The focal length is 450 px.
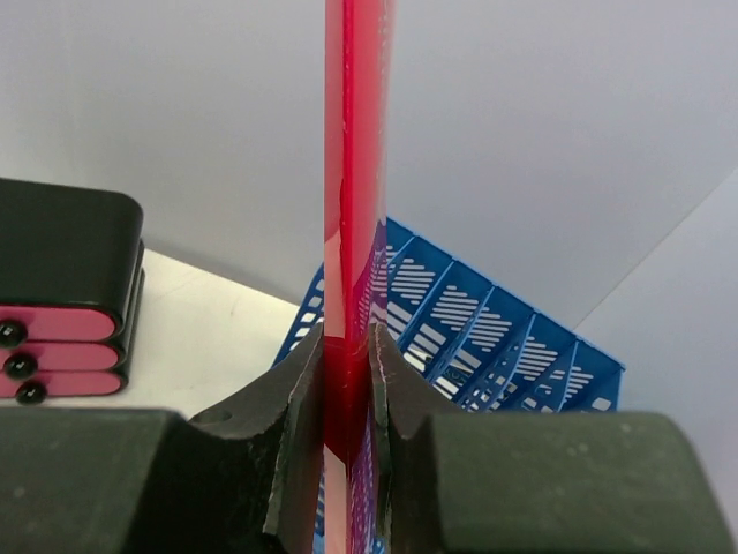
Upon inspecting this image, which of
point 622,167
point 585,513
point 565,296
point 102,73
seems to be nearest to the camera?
point 585,513

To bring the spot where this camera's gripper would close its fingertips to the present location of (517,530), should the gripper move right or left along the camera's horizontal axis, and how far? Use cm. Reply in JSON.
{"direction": "right", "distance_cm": 1.6}

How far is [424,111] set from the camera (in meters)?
0.545

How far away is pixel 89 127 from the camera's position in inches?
25.47

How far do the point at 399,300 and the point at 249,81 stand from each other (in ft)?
1.090

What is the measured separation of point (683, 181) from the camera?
535 millimetres

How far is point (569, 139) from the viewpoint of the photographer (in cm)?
53.2

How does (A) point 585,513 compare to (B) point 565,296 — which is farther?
(B) point 565,296

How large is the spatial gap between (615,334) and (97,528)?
0.686 metres

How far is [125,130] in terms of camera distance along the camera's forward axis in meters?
0.640

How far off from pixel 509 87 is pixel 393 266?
0.242 meters

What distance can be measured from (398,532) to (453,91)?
537mm

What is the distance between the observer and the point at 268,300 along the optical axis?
30.61 inches

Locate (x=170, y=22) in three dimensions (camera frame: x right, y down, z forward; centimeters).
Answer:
(-23.8, -31.1, 53.3)

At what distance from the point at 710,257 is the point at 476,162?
0.287 m

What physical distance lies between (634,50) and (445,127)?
0.685ft

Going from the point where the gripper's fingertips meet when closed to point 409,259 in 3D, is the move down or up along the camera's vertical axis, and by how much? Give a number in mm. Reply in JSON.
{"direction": "up", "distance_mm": 45}

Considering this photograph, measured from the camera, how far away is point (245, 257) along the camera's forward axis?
2.480 feet

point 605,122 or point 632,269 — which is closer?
point 605,122

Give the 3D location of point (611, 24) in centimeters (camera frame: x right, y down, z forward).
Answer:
(24.6, -26.3, 45.3)

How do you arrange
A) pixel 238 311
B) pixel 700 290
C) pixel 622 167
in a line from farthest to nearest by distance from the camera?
pixel 238 311 → pixel 622 167 → pixel 700 290

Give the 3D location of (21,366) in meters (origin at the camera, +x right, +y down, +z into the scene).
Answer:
(-0.367, 0.087, 0.471)

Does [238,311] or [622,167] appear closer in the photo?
[622,167]

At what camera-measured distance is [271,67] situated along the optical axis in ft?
1.789

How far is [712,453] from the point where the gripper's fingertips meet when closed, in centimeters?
45.1

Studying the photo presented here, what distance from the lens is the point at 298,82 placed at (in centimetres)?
55.2

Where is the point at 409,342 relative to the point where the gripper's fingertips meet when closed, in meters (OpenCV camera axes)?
(0.058, 0.058, 0.432)
